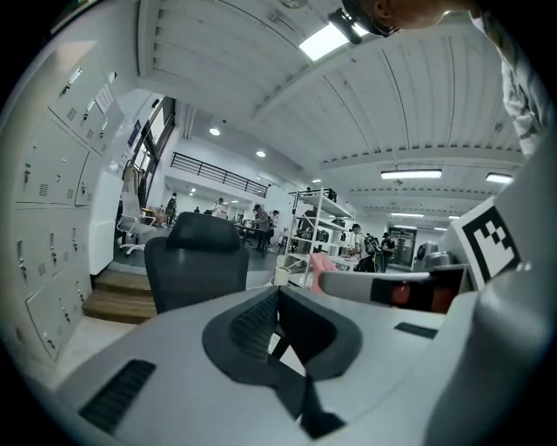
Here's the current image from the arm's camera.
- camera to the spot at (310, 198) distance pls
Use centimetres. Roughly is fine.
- I'd say 253 cm.
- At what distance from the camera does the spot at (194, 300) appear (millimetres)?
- Approximately 509 mm.
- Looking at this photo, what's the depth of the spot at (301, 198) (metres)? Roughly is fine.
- The spot at (301, 198) sits about 2.66 m away.
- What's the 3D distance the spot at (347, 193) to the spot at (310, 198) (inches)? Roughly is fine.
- Looks like 104 in.
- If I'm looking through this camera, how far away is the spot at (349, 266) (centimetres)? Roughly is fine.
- Roughly 232 cm.
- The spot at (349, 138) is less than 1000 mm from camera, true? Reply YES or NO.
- NO.
